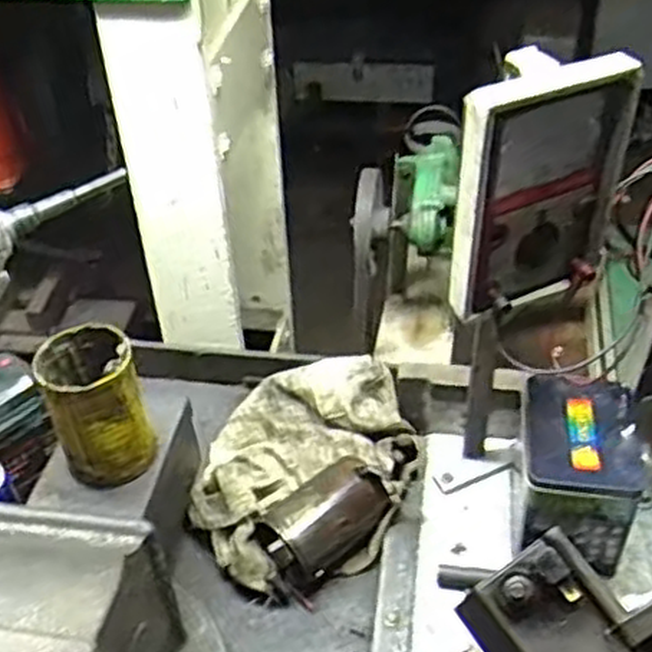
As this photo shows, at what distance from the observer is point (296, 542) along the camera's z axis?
747 mm

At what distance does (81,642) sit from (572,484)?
407mm

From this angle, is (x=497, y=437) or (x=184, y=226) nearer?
(x=497, y=437)

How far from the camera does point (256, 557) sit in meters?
0.769

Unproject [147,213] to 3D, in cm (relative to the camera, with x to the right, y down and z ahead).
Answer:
(-21.5, -13.4, 102.4)

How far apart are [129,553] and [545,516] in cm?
35.4

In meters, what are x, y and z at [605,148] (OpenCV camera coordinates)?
(0.198, -0.125, 0.614)

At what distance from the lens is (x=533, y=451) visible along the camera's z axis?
0.718 meters

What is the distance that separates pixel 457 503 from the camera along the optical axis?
0.830 metres

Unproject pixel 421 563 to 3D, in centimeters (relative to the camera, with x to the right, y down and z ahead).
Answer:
(8.9, 22.2, 77.7)

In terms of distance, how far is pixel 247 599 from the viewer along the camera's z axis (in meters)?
0.786

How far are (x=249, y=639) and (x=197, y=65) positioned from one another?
0.569 meters

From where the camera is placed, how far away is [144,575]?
61.4cm

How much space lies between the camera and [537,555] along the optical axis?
1.384ft

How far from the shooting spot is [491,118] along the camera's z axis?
546mm

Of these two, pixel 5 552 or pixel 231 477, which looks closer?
pixel 5 552

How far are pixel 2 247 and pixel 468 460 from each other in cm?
48.6

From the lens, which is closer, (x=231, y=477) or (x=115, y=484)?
(x=115, y=484)

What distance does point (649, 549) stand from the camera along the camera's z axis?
30.63 inches

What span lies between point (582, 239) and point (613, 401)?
6.90 inches

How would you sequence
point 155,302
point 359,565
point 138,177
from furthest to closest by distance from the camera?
point 155,302, point 138,177, point 359,565

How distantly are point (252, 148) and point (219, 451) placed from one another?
22.47 inches

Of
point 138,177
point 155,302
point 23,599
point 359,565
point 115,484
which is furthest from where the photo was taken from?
point 155,302
